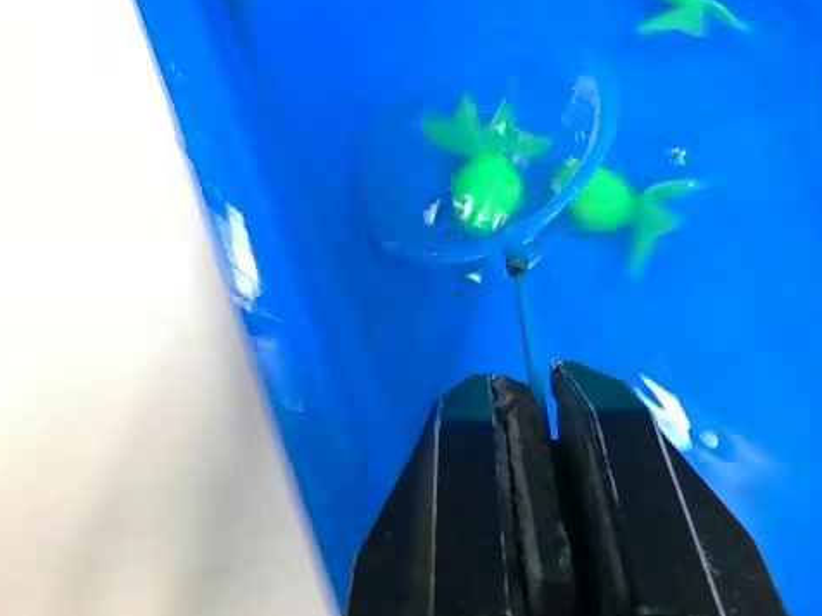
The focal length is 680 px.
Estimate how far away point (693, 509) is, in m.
0.063
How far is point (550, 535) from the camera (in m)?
0.063
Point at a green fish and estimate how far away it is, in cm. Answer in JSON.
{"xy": [487, 188], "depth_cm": 17.0}
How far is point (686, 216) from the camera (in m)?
0.180
